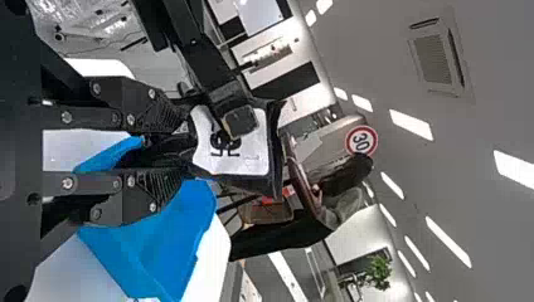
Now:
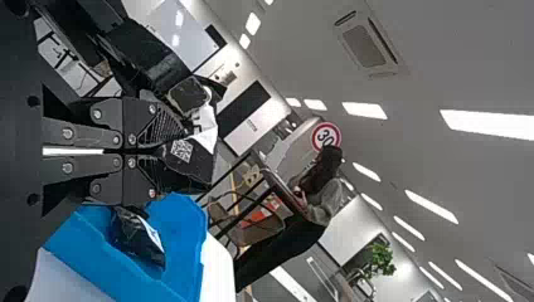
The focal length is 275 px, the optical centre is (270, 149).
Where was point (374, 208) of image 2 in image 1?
[388, 221]
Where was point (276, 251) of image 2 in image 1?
[279, 238]
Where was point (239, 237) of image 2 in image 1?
[247, 214]
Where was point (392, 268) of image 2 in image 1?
[386, 285]
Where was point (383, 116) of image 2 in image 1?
[429, 136]
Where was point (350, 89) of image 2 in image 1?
[405, 99]
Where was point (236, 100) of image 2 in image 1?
[285, 74]
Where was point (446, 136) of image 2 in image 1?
[490, 178]
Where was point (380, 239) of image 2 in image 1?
[384, 253]
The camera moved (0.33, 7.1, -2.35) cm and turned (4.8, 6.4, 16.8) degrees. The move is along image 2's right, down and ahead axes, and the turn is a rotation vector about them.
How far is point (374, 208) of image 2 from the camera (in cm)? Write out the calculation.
Match in image 1: (388, 221)
Lens distortion: small
With the camera's turn undone = (388, 221) rotated by (-4.8, -6.4, -16.8) degrees = (374, 210)
Disparity in y = 210 − 208 = 2 px, too small to triangulate
Depth ≈ 702.7 cm
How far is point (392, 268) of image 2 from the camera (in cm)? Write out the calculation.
Match in image 1: (386, 285)
Lens distortion: small
With the camera's turn undone = (386, 285) rotated by (-4.8, -6.4, -16.8) degrees = (392, 272)
Disparity in y = 272 − 268 = 4 px, too small to triangulate
Depth ≈ 677.3 cm
